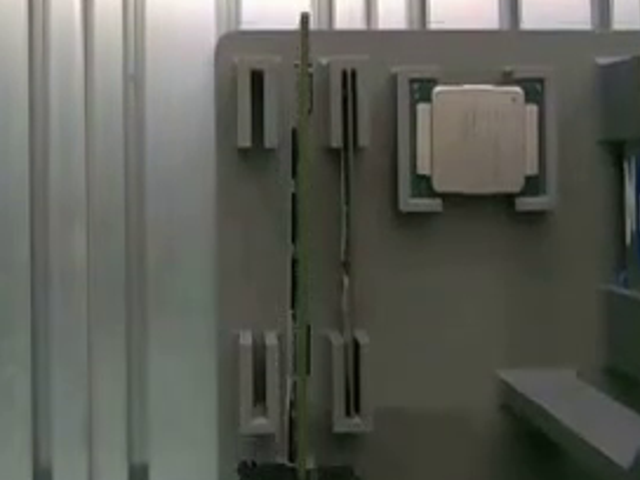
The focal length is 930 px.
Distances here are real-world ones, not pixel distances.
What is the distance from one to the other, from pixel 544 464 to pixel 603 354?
0.169 feet

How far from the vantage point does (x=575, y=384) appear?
0.38 meters

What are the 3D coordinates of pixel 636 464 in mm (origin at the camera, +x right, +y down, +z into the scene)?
(87, 62, 271)

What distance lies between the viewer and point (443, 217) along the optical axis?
0.39 metres

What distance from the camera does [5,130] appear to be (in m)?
0.38

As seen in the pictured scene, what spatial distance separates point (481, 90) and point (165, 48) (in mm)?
130

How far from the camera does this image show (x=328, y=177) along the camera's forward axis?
0.38m

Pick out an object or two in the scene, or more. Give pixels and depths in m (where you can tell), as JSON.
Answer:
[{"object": "processor chip", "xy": [481, 137], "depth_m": 0.373}, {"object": "ram", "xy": [304, 231]}, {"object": "grey holder", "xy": [445, 349], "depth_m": 0.390}]

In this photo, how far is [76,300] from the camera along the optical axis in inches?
15.07

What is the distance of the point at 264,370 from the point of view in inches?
14.78

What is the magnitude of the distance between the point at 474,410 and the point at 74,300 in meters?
0.17

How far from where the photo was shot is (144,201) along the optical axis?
38.3 centimetres

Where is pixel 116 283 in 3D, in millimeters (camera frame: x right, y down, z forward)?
(-85, 18, 384)

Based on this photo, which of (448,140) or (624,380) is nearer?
(448,140)

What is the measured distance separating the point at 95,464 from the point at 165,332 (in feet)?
0.20

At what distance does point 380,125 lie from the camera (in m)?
0.38
